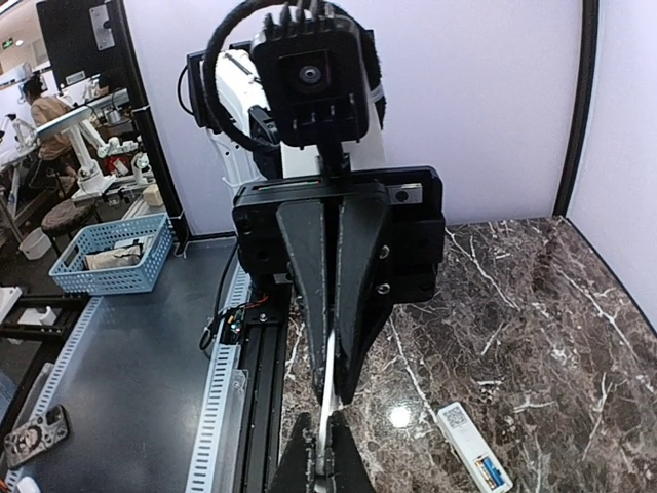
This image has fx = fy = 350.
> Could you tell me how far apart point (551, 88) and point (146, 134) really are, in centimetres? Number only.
94.1
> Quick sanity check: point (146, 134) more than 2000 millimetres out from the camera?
No.
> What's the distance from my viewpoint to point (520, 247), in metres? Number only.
0.704
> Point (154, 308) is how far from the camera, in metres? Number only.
0.680
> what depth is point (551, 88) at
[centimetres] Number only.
64.4
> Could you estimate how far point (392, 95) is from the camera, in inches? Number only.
26.5
